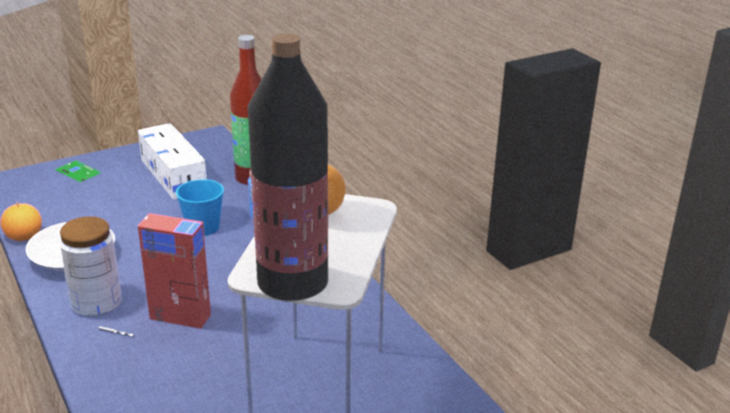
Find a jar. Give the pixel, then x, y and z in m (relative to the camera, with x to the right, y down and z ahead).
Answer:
(89, 266), at (-0.428, 0.093, 1.405)

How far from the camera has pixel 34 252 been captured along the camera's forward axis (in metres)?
1.580

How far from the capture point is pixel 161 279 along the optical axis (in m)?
1.404

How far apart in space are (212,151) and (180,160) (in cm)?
19.9

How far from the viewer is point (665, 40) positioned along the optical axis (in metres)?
4.498

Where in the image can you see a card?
[77,171]

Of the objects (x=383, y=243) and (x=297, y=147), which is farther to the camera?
(x=383, y=243)

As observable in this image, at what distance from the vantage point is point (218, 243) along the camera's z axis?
64.97 inches

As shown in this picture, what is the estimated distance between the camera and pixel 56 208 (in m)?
1.749

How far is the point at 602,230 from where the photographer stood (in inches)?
115.56

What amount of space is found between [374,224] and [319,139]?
26.5cm

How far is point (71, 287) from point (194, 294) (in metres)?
0.203

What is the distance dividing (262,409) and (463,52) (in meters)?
3.264

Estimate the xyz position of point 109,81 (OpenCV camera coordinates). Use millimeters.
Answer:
(-901, -442, 3187)

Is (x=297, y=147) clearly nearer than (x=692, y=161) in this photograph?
Yes

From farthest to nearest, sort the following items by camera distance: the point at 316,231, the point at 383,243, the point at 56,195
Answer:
the point at 56,195 → the point at 383,243 → the point at 316,231

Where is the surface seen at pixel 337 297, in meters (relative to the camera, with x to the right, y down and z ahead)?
(-0.032, 0.109, 1.083)

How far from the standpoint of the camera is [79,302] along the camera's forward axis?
4.725 feet

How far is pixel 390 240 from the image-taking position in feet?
9.383
